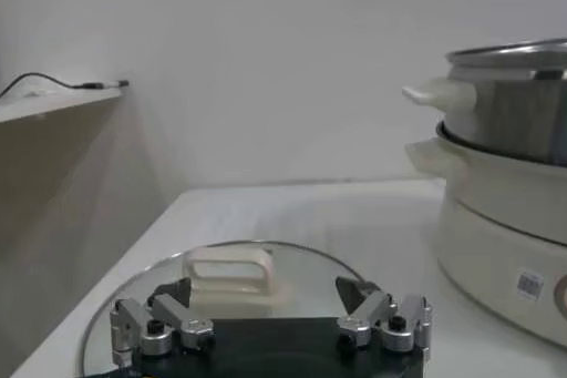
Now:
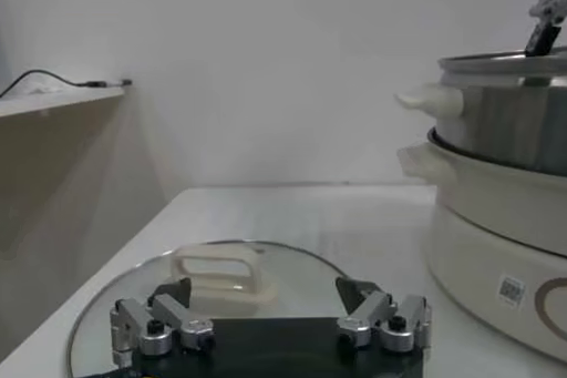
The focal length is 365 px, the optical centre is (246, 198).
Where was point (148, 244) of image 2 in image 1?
[153, 247]
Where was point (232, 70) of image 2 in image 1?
[230, 69]
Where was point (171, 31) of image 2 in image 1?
[167, 31]
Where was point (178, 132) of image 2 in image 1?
[177, 133]
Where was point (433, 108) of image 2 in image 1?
[444, 102]
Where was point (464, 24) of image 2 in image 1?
[463, 18]
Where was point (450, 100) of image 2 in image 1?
[462, 94]
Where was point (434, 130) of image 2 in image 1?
[443, 124]
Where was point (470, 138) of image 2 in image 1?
[481, 132]
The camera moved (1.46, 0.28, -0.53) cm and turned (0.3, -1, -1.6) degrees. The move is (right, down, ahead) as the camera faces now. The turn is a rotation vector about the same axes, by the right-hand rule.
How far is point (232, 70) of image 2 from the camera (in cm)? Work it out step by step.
In image 1: (230, 69)
Lens distortion: small
Without the rotation = (230, 69) rotated by (-0.3, 1, 1.6) degrees = (240, 71)
Parallax in x = 240 - 232 = 8 px, too small to triangulate
Depth ≈ 65.6 cm
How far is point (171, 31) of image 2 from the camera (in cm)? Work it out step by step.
In image 1: (167, 31)
Lens distortion: small
Without the rotation = (167, 31) rotated by (-0.3, 1, 1.6) degrees = (178, 32)
Parallax in x = 178 - 171 = 7 px, too small to triangulate
Depth ≈ 65.5 cm
